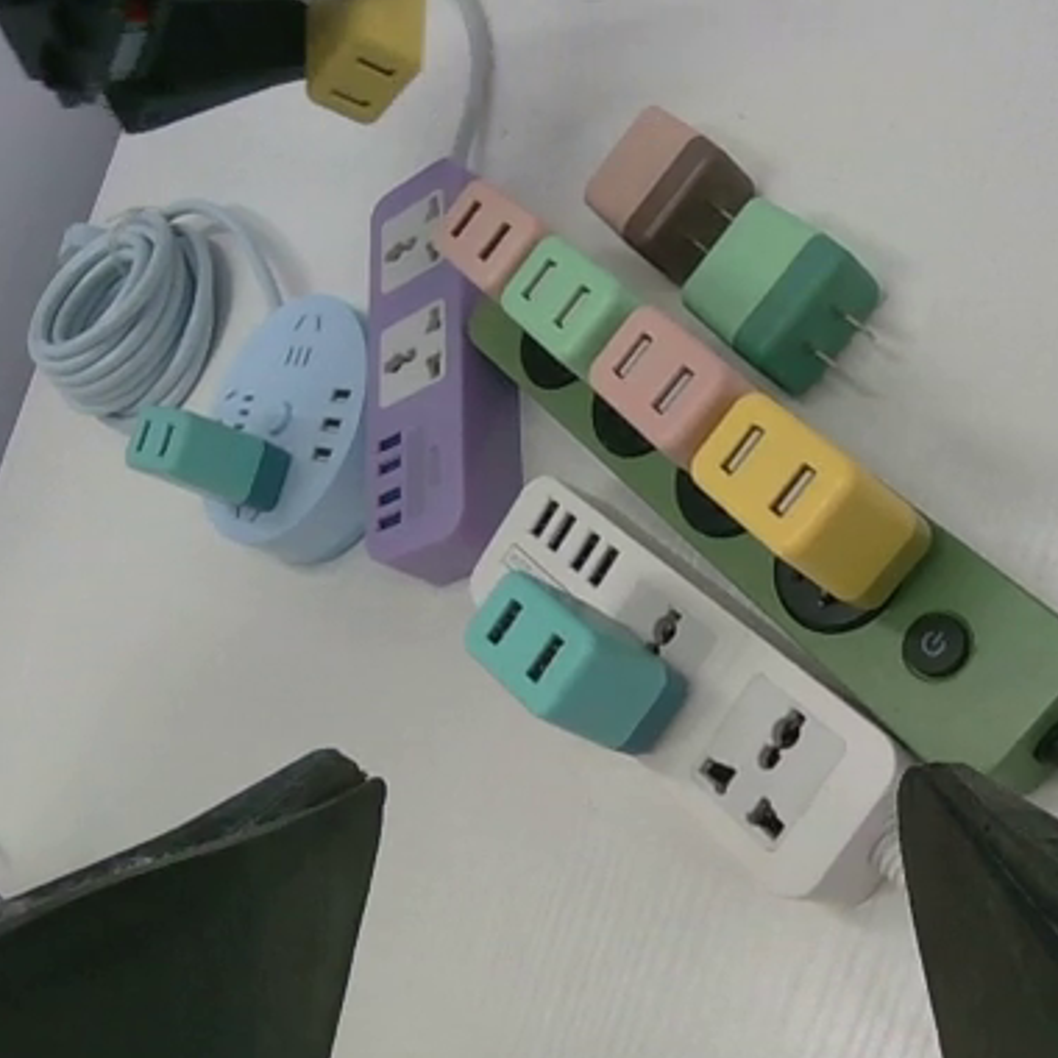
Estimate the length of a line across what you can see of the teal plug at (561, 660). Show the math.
Physical size ≈ 5.8 cm
Edges: (479, 612), (669, 723)
Size in the image = √((669 − 479)² + (723 − 612)²) = 220 px
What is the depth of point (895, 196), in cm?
32.8
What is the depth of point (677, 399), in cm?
25.9
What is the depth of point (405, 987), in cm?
37.4
